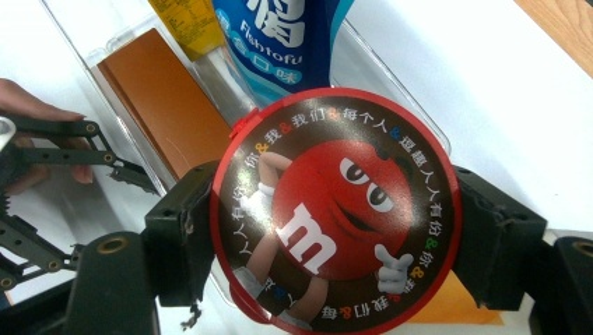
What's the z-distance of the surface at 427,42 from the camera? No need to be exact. 28 centimetres.
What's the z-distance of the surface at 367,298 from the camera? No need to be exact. 8 centimetres.
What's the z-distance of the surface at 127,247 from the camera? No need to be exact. 6 centimetres.
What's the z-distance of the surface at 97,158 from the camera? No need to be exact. 20 centimetres.
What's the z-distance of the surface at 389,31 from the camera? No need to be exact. 28 centimetres.
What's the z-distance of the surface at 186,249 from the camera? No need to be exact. 7 centimetres.
